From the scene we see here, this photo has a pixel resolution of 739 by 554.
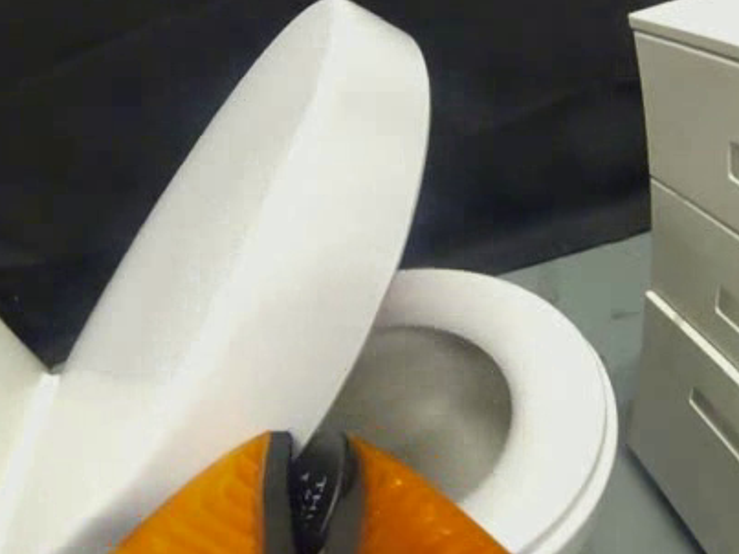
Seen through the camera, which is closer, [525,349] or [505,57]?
[525,349]

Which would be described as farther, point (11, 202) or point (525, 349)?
point (11, 202)

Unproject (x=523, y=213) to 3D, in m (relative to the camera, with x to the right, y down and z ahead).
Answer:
(0.316, -0.140, 1.174)

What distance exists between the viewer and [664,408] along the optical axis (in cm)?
54.5

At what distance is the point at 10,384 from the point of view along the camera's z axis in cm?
54.6

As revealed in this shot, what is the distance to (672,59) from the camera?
0.330m

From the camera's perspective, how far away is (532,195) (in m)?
1.148

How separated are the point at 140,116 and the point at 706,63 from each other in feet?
3.086

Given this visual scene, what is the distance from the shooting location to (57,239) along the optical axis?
1124mm

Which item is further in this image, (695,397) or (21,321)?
(21,321)

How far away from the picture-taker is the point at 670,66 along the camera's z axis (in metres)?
0.337

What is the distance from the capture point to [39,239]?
111.9cm

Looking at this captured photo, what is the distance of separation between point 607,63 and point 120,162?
37.67 inches

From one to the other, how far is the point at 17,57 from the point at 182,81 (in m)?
0.329

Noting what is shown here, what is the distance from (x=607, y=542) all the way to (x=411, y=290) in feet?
1.493

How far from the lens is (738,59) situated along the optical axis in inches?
10.53

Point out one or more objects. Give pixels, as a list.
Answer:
- bowl (426, 409)

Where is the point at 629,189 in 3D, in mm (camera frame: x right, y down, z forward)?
(563, -193, 1169)
